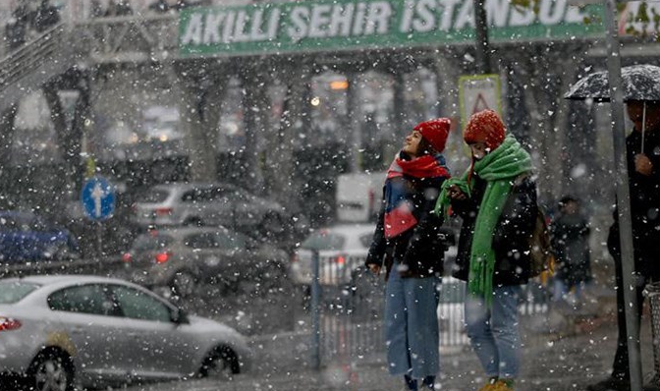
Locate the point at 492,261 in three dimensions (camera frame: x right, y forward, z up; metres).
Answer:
(0.96, 8.64, -0.39)

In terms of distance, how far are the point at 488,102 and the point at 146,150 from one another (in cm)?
3336

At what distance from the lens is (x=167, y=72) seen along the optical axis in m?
39.2

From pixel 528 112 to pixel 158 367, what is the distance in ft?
93.4

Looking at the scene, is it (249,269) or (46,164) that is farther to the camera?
(46,164)

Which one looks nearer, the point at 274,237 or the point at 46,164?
the point at 274,237

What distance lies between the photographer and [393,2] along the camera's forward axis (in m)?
34.8

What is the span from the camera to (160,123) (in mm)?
53328

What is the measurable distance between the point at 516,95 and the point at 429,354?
32289 mm

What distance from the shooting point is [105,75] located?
37.6 meters

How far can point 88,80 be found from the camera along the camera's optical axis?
38.2 metres

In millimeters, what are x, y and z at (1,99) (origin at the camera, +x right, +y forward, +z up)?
(-7207, 32180, 2101)

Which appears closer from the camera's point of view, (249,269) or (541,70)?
(249,269)

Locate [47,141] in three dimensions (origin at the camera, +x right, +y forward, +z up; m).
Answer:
(-8.98, 46.64, 1.70)

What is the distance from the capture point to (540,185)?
128 feet

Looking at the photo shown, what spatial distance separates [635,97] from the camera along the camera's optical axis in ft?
29.5

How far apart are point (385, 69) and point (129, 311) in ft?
87.0

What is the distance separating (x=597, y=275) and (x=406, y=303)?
53.5 feet

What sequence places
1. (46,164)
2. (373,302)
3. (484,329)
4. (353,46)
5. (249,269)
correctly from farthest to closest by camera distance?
(46,164)
(353,46)
(249,269)
(373,302)
(484,329)

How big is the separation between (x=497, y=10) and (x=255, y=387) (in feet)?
78.1

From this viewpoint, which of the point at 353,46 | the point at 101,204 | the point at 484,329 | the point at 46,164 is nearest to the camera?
the point at 484,329

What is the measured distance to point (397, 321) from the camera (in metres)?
9.08

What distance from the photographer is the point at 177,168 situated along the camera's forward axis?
4759cm
